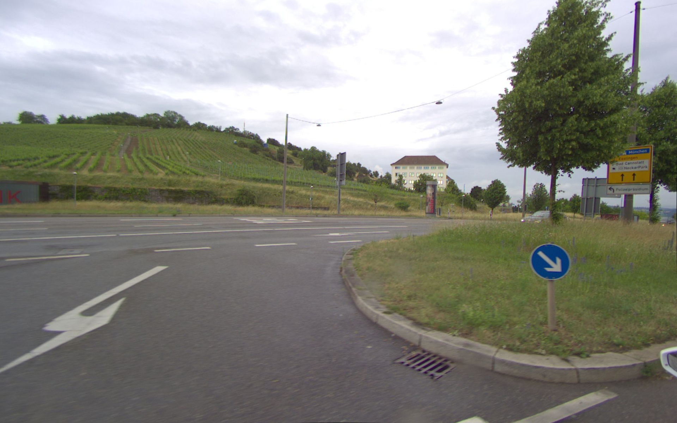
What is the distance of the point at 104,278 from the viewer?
616 centimetres

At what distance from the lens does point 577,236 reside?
10.5m

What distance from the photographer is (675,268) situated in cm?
799

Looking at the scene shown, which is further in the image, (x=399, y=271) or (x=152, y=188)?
(x=152, y=188)

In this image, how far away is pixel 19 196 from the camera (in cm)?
4239

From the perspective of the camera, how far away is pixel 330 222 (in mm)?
20364

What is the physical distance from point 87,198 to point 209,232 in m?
39.2

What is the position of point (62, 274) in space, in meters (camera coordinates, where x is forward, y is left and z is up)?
(6.34, 5.09, -1.07)

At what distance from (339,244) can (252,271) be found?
5.24m

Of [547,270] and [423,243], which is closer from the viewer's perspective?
[547,270]

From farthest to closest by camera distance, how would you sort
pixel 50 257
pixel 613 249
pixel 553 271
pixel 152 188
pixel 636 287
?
1. pixel 152 188
2. pixel 613 249
3. pixel 50 257
4. pixel 636 287
5. pixel 553 271

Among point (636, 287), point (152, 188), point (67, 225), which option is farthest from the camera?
point (152, 188)

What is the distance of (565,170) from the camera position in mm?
16476

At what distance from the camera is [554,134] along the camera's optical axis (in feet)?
44.0

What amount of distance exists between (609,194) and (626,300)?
2051 cm

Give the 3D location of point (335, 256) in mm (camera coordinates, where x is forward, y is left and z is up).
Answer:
(9628, 148, -1122)

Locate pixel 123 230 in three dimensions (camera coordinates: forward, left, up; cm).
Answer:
(1277, 800, -59)

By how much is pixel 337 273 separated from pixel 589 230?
10021 millimetres

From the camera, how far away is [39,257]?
302 inches

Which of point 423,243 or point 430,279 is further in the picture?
point 423,243

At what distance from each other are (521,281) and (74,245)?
11.2 meters

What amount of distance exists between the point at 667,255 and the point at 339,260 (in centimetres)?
813

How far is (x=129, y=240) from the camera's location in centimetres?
1078
